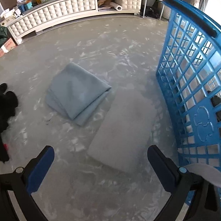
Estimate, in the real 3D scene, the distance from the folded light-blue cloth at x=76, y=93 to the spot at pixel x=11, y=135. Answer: Just about 5.5 in.
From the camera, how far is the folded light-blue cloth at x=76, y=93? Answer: I'd say 6.1 in.
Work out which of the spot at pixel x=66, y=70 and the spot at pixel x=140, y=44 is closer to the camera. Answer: The closer one is the spot at pixel x=66, y=70.
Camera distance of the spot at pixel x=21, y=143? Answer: Depth: 5.1 in.
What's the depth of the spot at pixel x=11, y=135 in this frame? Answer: The spot at pixel x=11, y=135 sits about 5.2 in away.
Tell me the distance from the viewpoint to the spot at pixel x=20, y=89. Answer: Roughly 6.5 in.
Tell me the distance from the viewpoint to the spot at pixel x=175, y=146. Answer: Looks like 5.3 in.
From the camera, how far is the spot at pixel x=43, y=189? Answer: The depth is 4.2 in.
